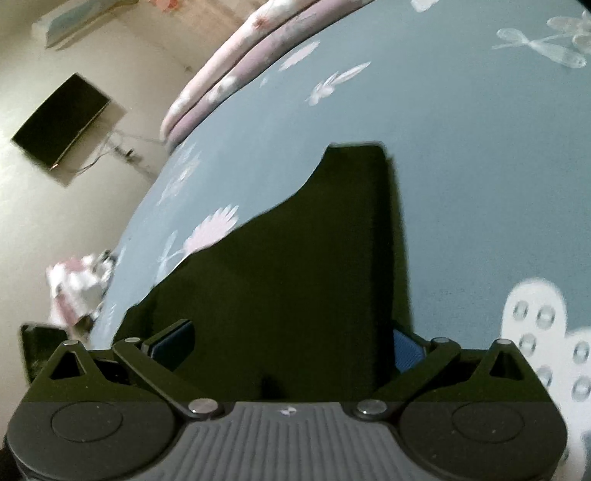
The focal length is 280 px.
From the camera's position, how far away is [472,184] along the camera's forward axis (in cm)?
15.1

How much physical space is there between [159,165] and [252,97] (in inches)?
63.38

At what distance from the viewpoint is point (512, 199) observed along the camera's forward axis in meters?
0.126

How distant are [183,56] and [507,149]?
309.3cm

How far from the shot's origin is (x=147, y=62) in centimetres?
199.5

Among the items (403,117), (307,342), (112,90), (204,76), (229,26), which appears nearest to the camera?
(307,342)

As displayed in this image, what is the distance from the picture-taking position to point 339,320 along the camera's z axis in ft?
0.446

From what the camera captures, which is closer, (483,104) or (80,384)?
(80,384)

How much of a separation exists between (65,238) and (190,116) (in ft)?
3.800

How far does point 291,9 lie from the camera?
757 mm

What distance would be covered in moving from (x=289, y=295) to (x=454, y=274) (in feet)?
0.316

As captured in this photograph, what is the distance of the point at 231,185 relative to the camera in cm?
43.6

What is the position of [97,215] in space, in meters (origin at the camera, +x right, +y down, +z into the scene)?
(-1.363, -0.191, 1.614)

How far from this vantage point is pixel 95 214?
1.604 metres

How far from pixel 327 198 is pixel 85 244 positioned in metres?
1.950

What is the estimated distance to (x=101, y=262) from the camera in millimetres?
949

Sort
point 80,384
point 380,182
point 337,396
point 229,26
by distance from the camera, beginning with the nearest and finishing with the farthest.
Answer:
point 80,384
point 337,396
point 380,182
point 229,26

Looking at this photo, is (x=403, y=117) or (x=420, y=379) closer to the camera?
(x=420, y=379)

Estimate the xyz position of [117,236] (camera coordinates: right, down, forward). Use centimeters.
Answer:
(-124.2, -3.9, 171.4)

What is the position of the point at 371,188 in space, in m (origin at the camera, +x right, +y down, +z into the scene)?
(0.050, -0.035, 0.182)

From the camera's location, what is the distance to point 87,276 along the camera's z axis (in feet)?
2.739

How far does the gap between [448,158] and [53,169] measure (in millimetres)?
2175

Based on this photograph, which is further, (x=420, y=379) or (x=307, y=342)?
(x=307, y=342)
